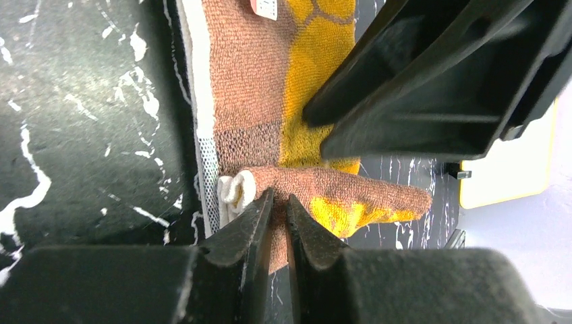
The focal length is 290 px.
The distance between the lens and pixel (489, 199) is 53cm.
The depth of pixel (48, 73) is 9cm.
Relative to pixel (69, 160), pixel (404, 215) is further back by 8cm.
